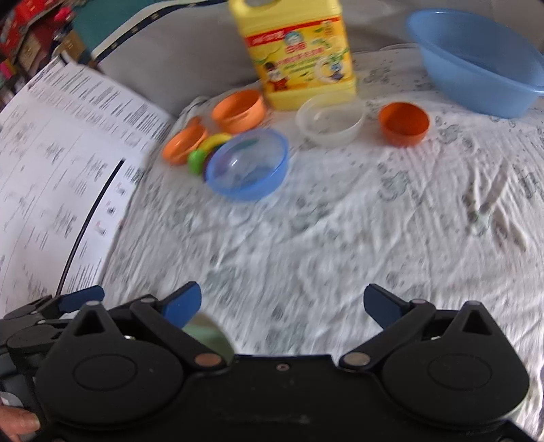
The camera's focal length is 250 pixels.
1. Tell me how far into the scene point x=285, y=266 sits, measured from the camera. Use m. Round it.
About 0.26 meters.
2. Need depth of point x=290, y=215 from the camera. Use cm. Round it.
About 29 centimeters.
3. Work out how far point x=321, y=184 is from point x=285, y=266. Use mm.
About 107 millimeters.
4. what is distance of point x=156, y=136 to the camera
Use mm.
About 561 millimeters.
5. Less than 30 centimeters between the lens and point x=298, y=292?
Yes.
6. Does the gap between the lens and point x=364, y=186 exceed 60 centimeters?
No.
